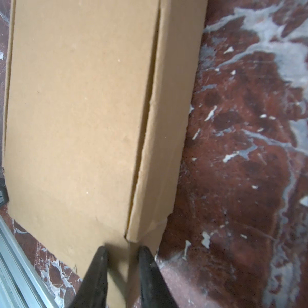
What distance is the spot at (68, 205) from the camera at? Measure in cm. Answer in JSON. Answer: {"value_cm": 10.1}
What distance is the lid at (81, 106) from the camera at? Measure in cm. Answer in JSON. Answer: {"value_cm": 9.5}
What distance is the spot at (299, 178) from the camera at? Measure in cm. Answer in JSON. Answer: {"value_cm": 10.1}
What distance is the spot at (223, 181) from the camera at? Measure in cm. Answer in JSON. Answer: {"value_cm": 11.5}
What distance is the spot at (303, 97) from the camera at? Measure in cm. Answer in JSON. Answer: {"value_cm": 10.3}
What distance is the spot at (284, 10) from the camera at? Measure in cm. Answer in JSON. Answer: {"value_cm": 10.8}
